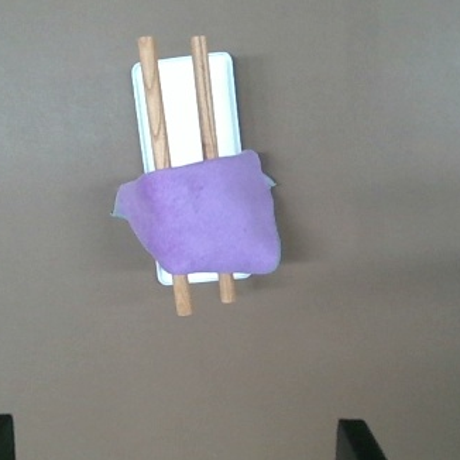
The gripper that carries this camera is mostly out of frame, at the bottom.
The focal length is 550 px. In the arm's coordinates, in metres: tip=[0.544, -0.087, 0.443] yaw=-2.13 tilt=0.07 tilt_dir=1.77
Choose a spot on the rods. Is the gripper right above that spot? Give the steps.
Rods: pixel (154, 105)
Going straight down, the gripper lands at: (219, 263)
Error right in the picture: about -0.052 m
Error up in the picture: about 0.136 m
Picture right, in the arm's axes = (cos(yaw), sin(yaw)) = (cos(-2.13), sin(-2.13)) = (-0.531, -0.848)
Picture up, in the arm's axes = (-sin(yaw), cos(yaw)) = (0.848, -0.531)
Move = error right * picture right + error up * picture up = -0.052 * (-0.531, -0.848) + 0.136 * (0.848, -0.531) = (0.143, -0.028) m
Goal = tip + move = (0.544, -0.087) + (0.143, -0.028) = (0.687, -0.115) m
Length of the move = sqrt(0.143^2 + (-0.028)^2) = 0.146 m
Lined up (within 0.02 m)? 0.146 >= 0.02, so no
